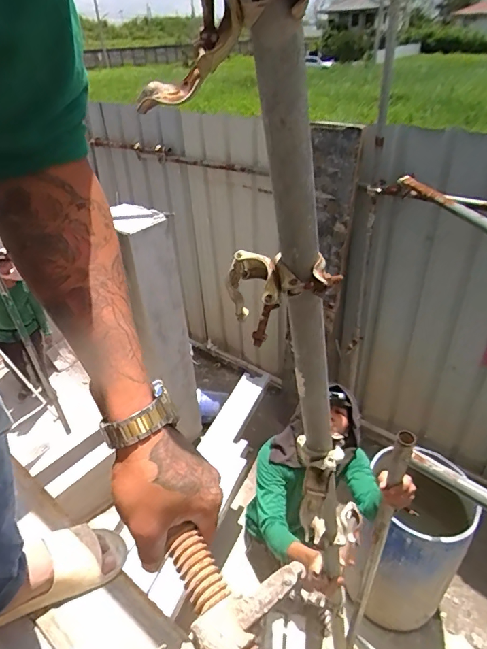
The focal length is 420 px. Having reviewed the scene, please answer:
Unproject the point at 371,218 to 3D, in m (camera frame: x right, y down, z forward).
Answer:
(0.761, -0.635, 2.498)

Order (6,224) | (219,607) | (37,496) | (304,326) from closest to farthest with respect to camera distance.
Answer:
(219,607), (6,224), (304,326), (37,496)

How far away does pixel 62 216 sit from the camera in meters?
0.320

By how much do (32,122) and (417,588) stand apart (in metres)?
2.440

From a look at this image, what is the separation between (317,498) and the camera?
76.2cm

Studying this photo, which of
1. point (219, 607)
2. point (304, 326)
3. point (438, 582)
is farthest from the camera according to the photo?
point (438, 582)

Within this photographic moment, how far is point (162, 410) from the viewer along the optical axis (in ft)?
1.125

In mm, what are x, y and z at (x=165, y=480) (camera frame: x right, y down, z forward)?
(-60, 120, 321)

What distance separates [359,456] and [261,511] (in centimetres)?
41.8

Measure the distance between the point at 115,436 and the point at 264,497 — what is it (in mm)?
1349

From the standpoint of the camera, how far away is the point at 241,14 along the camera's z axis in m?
0.351

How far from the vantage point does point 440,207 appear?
6.275 ft

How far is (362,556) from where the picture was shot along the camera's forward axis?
1.360 meters

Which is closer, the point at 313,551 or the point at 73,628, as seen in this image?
the point at 73,628

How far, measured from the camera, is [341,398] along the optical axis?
59.75 inches

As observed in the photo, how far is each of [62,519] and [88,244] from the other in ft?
2.569

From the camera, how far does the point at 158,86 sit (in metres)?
0.416

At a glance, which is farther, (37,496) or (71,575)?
(37,496)

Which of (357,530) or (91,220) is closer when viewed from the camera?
(91,220)

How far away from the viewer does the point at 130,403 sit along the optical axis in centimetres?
32.5

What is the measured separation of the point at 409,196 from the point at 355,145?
0.506 meters

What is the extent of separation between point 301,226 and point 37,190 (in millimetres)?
274

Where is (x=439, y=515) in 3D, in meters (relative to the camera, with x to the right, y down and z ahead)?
(0.904, 0.879, 1.930)
